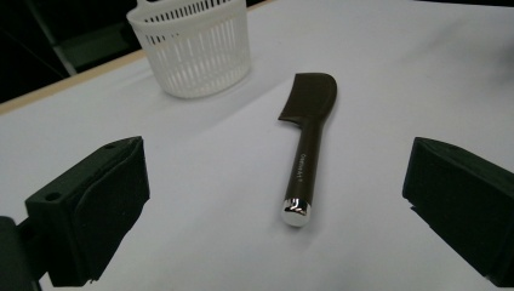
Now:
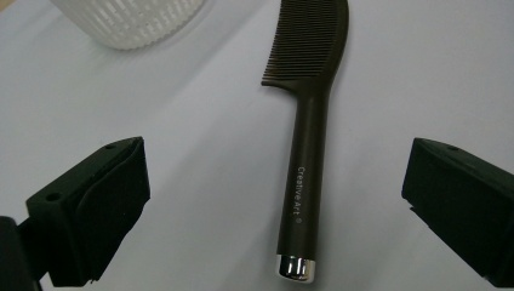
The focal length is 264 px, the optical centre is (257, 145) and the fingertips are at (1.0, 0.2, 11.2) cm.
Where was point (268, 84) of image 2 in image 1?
[282, 119]
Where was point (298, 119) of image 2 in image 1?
[301, 139]
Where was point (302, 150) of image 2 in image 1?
[304, 146]
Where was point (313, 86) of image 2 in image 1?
[312, 120]
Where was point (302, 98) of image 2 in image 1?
[304, 127]
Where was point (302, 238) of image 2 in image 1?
[303, 189]
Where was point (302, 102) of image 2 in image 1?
[304, 129]
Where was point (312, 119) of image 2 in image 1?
[311, 135]
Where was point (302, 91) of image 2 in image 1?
[304, 123]
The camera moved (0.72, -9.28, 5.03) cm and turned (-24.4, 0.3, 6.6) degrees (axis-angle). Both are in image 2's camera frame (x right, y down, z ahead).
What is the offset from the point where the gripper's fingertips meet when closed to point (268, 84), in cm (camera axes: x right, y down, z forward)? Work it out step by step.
Match in image 1: (282, 119)
Lens distortion: small
Without the rotation = (282, 119) rotated by (24.4, -0.3, -6.6) degrees = (273, -11)
Disparity in y = -11 - 84 = -95 px
Pixels from centre = -11 - 145 = -156 px
Depth = (focal length * move down - pixels from centre * move ahead) / disparity = (264 * (-9.28) - (-156) * 5.03) / (-95) = (-2449.92 - (-784.68)) / (-95) = -1665.24 / (-95) = 17.5 cm
Right of the camera = (x - centre x) * depth / focal length = (268 - 257) * 17.5 / 264 = 0.7 cm
Down from the camera = (y - centre y) * depth / focal length = (84 - 145) * 17.5 / 264 = -4.0 cm
Offset = (right, down, depth) - fingertips = (0.7, -4.0, 17.5) - (1.0, 0.2, 11.2) = (-0.3, -4.2, 6.3) cm
Between the fingers? no
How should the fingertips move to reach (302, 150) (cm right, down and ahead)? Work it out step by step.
Match in image 1: (304, 146)
Lens distortion: small
Without the rotation = (304, 146) rotated by (24.4, -0.3, -6.6) degrees = (300, 21)
Disparity in y = 21 - 150 = -129 px
Pixels from centre = 21 - 145 = -124 px
Depth = (focal length * move down - pixels from centre * move ahead) / disparity = (264 * (-9.28) - (-124) * 5.03) / (-129) = (-2449.92 - (-623.72)) / (-129) = -1826.2 / (-129) = 14.2 cm
Right of the camera = (x - centre x) * depth / focal length = (302 - 257) * 14.2 / 264 = 2.4 cm
Down from the camera = (y - centre y) * depth / focal length = (150 - 145) * 14.2 / 264 = 0.3 cm
Offset = (right, down, depth) - fingertips = (2.4, 0.3, 14.2) - (1.0, 0.2, 11.2) = (1.4, 0.1, 3.0) cm
Between the fingers? no
